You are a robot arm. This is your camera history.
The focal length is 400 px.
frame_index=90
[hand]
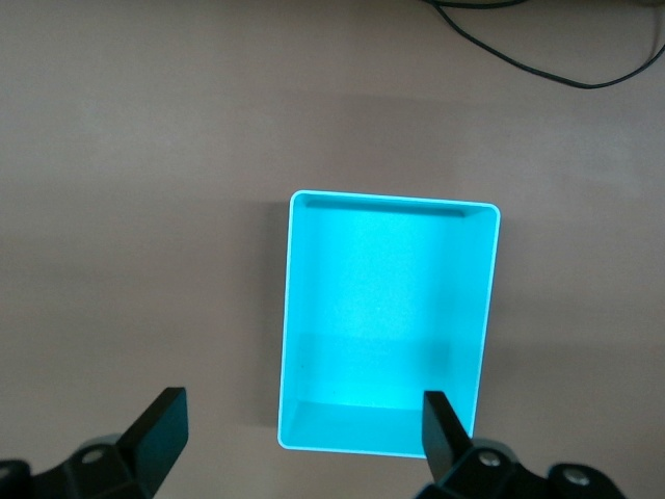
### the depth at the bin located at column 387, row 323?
57.8 centimetres

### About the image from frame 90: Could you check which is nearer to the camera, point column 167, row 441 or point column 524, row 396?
point column 167, row 441

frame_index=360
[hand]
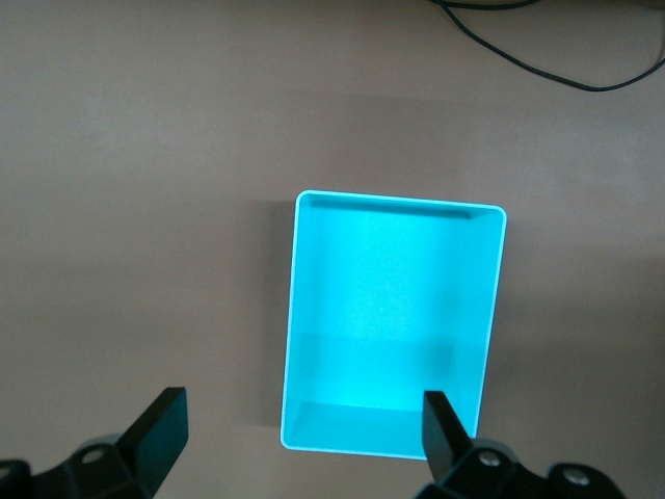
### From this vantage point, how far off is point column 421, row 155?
55.2 centimetres

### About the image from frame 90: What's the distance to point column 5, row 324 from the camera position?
58.8 centimetres

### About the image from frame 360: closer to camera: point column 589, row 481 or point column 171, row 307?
point column 589, row 481

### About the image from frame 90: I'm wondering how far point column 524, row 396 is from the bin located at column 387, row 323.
23.3 centimetres

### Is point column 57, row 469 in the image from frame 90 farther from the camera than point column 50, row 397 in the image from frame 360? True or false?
false

